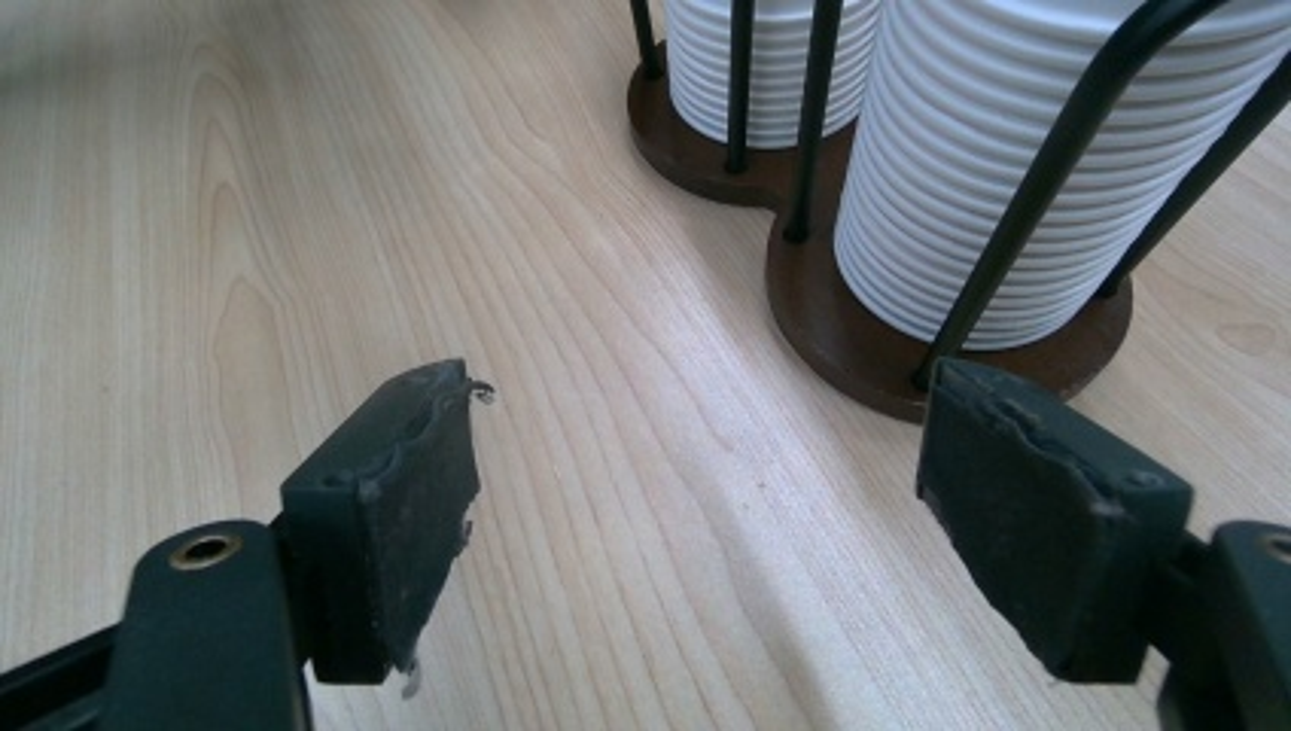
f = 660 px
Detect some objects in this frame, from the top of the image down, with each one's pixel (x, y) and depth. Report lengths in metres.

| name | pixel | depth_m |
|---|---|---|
| white paper cup stack | [698, 31] | 0.211 |
| white paper cup stack | [960, 98] | 0.132 |
| brown wooden cup holder | [860, 354] | 0.192 |

